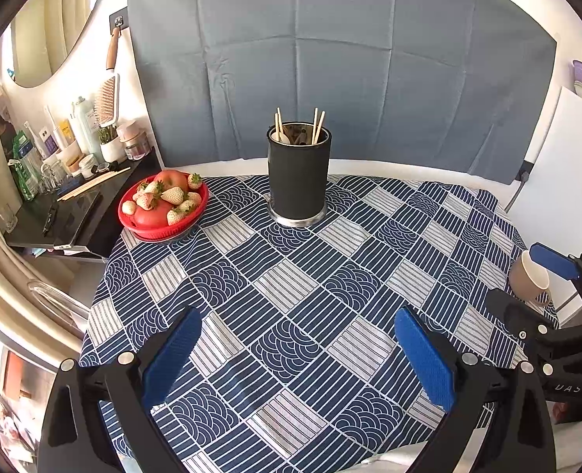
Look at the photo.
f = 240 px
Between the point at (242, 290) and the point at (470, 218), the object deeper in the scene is the point at (470, 218).
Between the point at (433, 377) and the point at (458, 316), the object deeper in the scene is the point at (458, 316).
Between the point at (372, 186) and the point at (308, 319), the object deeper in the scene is the point at (372, 186).
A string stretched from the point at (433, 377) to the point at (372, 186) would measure 0.512 metres.
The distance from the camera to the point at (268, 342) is 0.302 metres.
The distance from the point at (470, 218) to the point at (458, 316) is 0.283 metres.
